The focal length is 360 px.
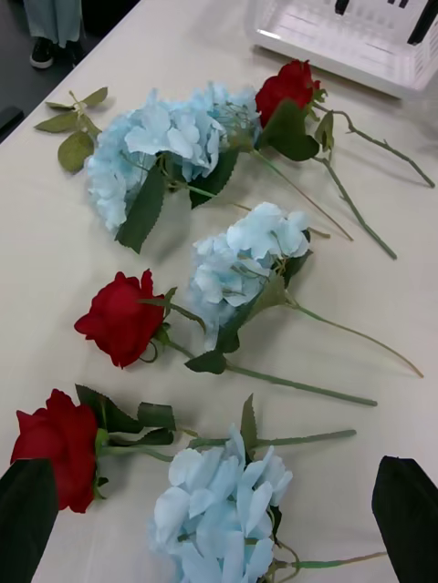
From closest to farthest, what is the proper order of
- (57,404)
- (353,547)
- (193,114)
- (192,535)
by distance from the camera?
(192,535), (57,404), (353,547), (193,114)

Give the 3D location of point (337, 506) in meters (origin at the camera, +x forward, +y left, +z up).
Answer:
(0.326, -0.110, -0.199)

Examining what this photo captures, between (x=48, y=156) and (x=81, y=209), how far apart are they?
9.9cm

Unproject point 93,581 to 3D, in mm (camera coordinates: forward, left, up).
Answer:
(271, 95, -223)

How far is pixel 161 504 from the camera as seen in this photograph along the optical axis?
0.232m

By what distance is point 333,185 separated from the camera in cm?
53.1

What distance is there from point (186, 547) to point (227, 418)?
134 millimetres

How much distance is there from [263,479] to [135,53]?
0.662 meters

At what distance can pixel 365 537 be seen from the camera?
318 millimetres

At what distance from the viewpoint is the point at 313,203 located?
502mm

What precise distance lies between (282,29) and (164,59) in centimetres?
27.5

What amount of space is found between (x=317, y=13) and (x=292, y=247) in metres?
0.704

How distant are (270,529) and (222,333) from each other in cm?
15.4

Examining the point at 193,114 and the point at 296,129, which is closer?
the point at 193,114

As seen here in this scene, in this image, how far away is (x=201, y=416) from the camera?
34.2 centimetres

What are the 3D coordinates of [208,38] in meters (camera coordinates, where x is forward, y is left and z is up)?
(0.659, 0.016, 0.472)

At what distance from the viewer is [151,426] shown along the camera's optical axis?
0.985ft

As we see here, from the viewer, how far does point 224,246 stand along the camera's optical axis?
13.68 inches

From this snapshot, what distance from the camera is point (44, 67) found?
165.6cm

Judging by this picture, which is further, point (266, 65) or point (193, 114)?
point (266, 65)

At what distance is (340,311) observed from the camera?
0.427m

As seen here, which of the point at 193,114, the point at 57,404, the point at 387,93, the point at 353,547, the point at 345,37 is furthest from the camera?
the point at 345,37
